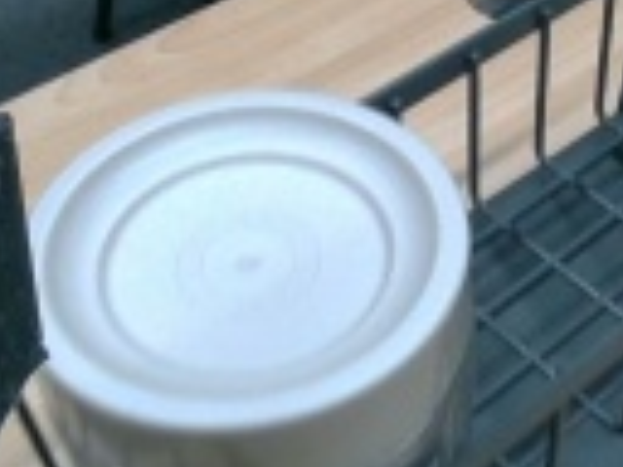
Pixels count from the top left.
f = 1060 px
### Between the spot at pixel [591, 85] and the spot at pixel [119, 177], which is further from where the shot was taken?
The spot at pixel [591, 85]

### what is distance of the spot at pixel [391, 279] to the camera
Around 7.1 in

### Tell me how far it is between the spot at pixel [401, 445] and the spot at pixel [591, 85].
Around 10.5 in

